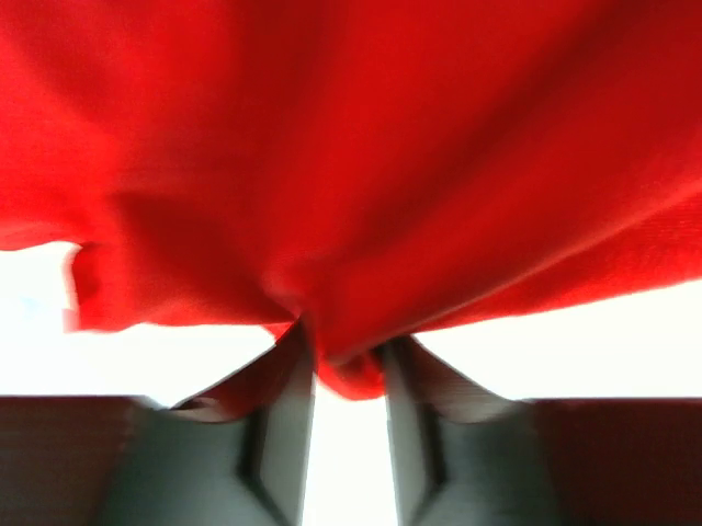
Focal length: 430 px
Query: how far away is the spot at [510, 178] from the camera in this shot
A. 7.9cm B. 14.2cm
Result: A. 7.9cm
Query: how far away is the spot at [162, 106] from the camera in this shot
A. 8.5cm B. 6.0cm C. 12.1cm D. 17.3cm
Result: A. 8.5cm
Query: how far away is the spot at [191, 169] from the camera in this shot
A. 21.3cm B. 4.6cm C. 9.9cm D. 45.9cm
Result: C. 9.9cm
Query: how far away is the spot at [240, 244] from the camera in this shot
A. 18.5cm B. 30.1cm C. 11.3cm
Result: C. 11.3cm
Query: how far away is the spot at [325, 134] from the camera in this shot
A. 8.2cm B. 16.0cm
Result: A. 8.2cm
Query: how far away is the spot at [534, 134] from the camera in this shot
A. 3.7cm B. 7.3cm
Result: B. 7.3cm
